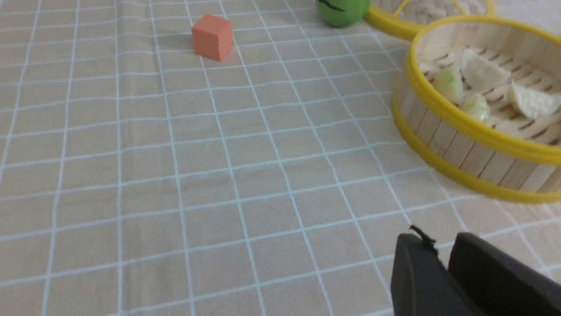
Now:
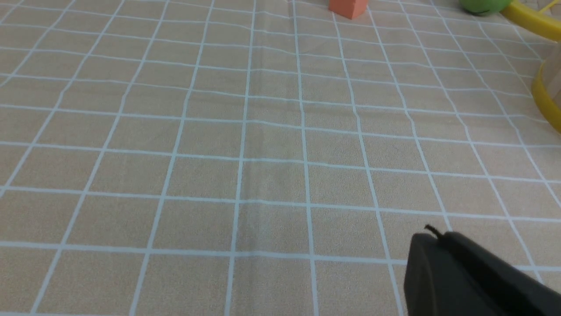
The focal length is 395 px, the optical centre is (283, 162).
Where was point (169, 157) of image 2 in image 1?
[43, 280]
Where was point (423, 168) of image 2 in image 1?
[298, 226]
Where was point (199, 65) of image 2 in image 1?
[65, 157]
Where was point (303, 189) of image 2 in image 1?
[186, 283]
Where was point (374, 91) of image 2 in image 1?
[248, 146]
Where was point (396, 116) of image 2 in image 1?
[270, 171]
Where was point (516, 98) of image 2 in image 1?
[377, 123]
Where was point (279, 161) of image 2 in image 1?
[160, 257]
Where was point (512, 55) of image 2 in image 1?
[373, 73]
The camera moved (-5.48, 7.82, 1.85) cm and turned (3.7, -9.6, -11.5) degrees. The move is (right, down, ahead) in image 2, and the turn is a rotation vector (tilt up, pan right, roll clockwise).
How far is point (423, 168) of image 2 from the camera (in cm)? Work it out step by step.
In image 1: (298, 226)
Lens distortion: small
Corrected for the turn = (298, 226) rotated by (-3.7, 9.6, 11.5) degrees = (349, 262)
Shift in y = 262 - 168 = 94 px
Pixels from centre = 262 - 162 = 100 px
Depth = (focal length * move down - pixels from centre * move ahead) / shift = (395 * 7.82 - 100 * 1.85) / 94 = (3088.9 - 185) / 94 = 2903.9 / 94 = 30.9 cm
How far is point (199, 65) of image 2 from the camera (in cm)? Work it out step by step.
In image 1: (65, 157)
Lens distortion: small
Corrected for the turn = (65, 157) rotated by (-3.7, 9.6, 11.5) degrees = (147, 148)
Shift in y = 148 - 65 = 83 px
Pixels from centre = 148 - 162 = -14 px
Depth = (focal length * move down - pixels from centre * move ahead) / shift = (395 * 7.82 - (-14) * 1.85) / 83 = (3088.9 - (-25.9)) / 83 = 3114.8 / 83 = 37.5 cm
